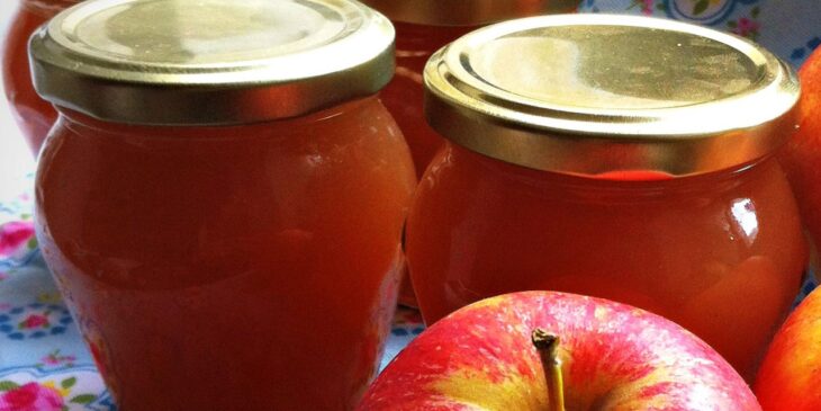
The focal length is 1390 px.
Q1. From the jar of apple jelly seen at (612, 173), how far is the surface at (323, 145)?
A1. The distance is about 2.4 inches.

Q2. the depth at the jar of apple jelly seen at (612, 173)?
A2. The jar of apple jelly seen at (612, 173) sits about 9.6 inches away.

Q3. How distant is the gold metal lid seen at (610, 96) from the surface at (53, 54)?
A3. I get 4.2 inches.

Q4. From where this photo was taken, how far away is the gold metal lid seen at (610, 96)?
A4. I'd say 10.1 inches.

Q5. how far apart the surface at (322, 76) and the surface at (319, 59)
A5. approx 0.2 inches

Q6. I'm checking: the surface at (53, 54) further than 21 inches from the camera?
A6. Nope.

